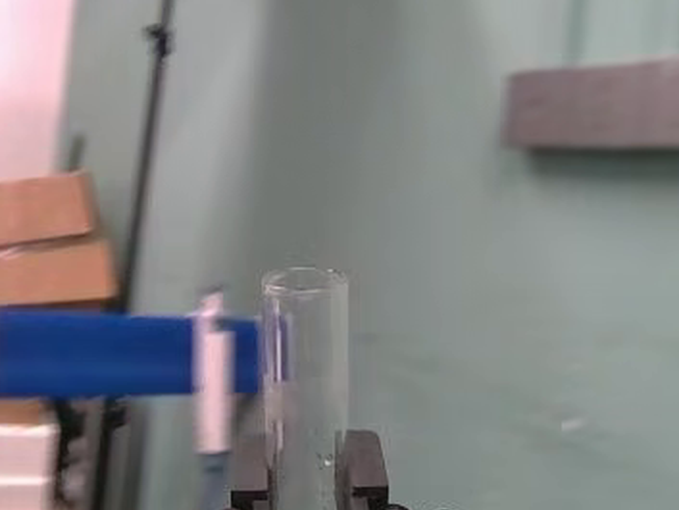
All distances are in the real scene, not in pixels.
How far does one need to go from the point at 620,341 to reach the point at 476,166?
28.2 centimetres

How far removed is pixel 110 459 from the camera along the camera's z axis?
121.3cm

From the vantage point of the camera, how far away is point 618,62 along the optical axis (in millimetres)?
774

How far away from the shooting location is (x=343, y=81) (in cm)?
121.0

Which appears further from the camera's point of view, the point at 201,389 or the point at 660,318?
the point at 660,318

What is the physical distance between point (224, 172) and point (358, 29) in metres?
0.468

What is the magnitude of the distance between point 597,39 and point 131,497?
149.2 cm

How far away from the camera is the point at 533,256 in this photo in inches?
35.22

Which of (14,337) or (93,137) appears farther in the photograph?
(93,137)

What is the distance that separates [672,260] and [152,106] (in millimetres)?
762

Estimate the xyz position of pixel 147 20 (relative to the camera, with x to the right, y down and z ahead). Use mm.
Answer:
(-518, -634, 1963)

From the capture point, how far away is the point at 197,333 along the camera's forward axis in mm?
692

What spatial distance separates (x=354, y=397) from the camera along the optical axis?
45.03 inches

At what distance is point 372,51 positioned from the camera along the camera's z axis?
1153 millimetres

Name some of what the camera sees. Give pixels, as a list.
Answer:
- test tube (302,372)

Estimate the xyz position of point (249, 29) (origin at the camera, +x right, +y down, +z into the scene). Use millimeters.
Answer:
(-181, -451, 1478)

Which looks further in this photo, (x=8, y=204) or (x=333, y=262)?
(x=8, y=204)

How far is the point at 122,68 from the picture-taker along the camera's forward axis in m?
2.106
